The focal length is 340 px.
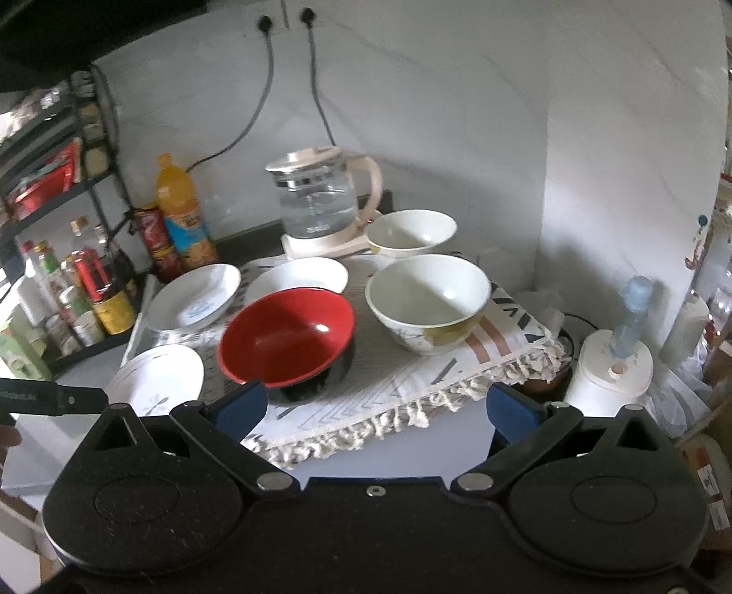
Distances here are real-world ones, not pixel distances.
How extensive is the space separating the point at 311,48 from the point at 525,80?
0.605 m

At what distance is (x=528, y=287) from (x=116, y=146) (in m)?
1.346

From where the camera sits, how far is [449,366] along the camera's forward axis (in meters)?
0.413

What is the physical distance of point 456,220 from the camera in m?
0.943

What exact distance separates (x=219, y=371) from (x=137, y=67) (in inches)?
25.15

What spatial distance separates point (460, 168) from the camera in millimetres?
856

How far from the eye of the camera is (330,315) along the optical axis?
43.4 cm

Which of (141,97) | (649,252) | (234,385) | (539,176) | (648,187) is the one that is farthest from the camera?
(539,176)

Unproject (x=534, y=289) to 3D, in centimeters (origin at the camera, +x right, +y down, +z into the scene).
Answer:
(60.2, -4.2, 119.4)

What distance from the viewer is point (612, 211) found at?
0.759 metres

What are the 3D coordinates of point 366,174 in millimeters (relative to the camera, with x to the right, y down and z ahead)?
(-20, -272, 695)

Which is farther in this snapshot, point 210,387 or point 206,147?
point 206,147

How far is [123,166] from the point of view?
545 mm

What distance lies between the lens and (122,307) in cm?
51.3

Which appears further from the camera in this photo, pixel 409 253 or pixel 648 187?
pixel 648 187

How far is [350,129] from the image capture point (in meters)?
0.706

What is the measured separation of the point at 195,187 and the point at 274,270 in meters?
0.257
